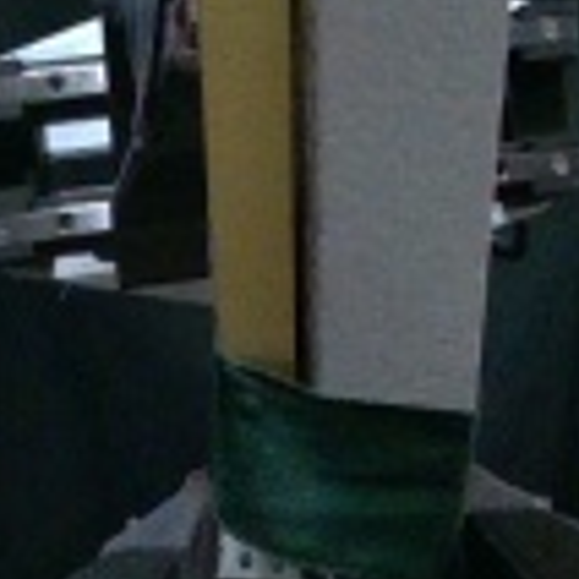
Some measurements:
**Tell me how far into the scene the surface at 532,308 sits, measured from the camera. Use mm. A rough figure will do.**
710 mm

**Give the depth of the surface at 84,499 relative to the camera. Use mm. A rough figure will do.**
667 mm

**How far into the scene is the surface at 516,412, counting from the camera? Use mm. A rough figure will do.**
711 mm

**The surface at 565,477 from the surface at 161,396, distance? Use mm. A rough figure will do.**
343 mm

